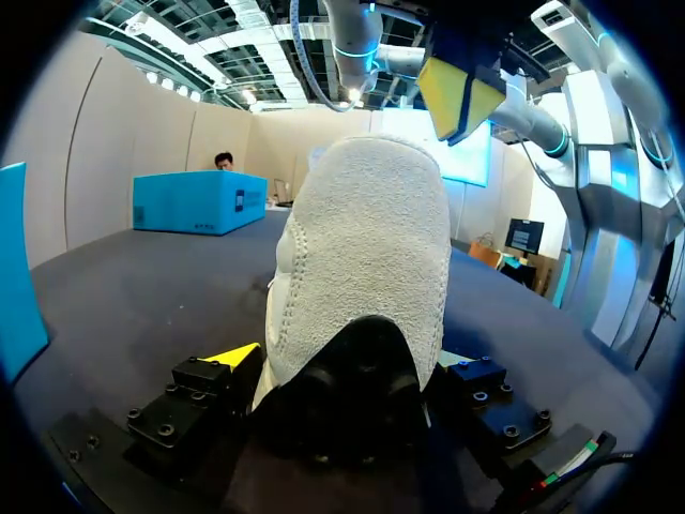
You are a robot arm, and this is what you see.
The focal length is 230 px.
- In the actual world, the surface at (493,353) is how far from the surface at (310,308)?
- 17.7 cm
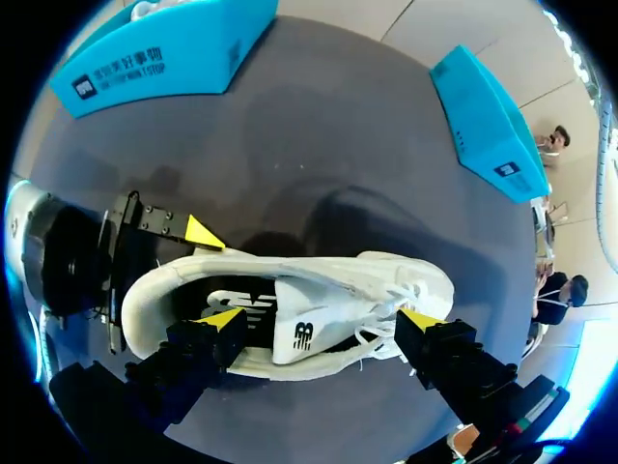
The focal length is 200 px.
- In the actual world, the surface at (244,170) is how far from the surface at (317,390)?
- 25.5 cm
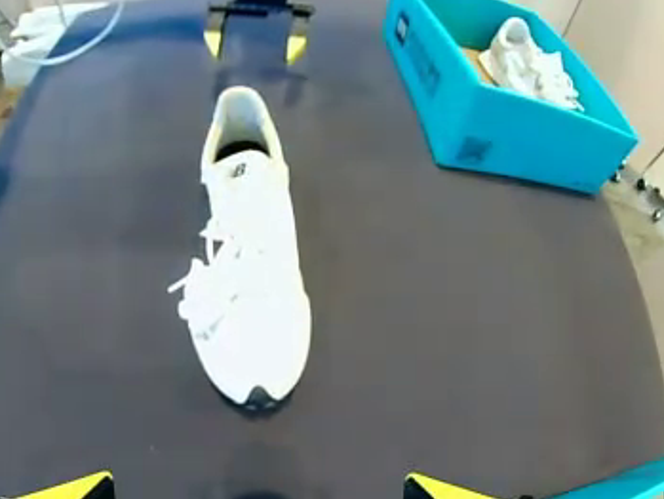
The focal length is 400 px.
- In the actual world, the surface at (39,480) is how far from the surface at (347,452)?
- 29.2 cm
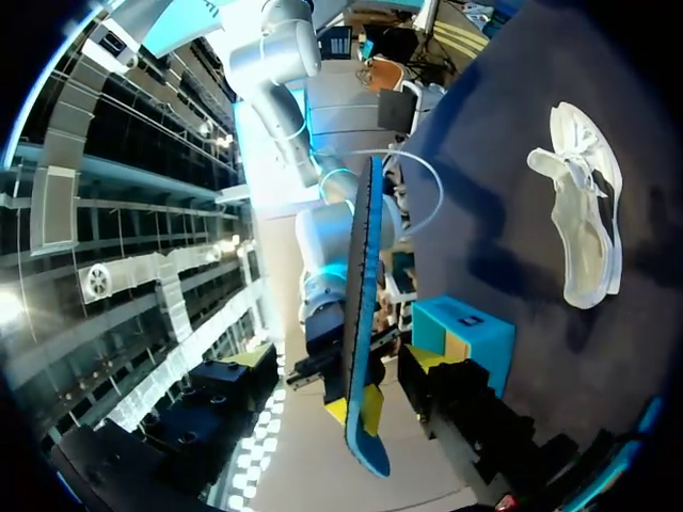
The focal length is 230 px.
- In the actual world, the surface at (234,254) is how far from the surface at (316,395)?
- 511.6 cm
